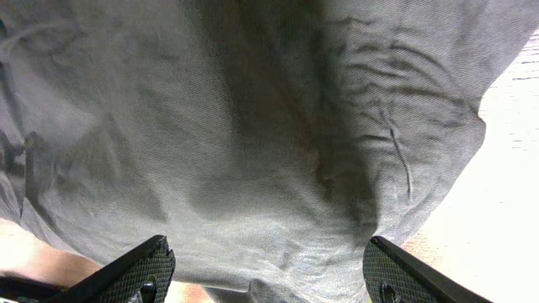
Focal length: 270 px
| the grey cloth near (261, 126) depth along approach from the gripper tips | 5.6 cm |
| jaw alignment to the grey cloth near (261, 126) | left: 0.3 cm, up: 2.6 cm |
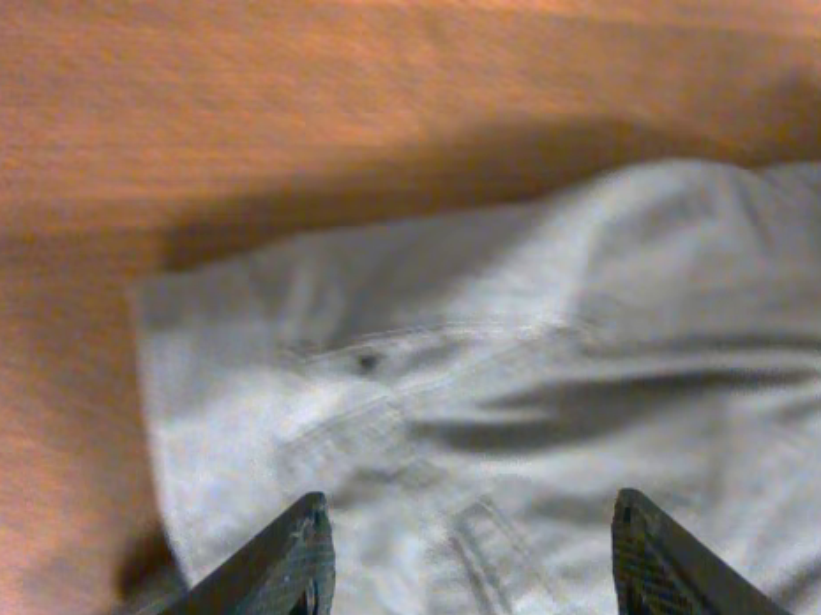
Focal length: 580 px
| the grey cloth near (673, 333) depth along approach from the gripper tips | 19.2 cm |
